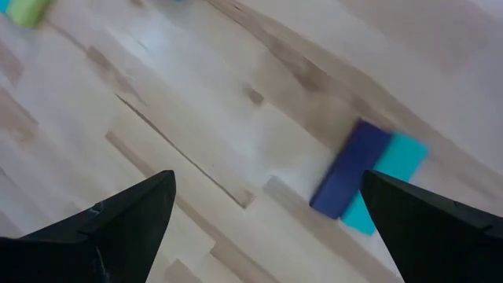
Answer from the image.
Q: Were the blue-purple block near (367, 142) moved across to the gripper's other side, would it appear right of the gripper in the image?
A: no
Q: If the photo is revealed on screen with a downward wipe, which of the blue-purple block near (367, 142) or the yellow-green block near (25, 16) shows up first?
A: the yellow-green block
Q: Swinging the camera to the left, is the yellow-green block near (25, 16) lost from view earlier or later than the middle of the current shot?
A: later
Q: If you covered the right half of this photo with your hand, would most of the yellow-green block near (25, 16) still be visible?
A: yes
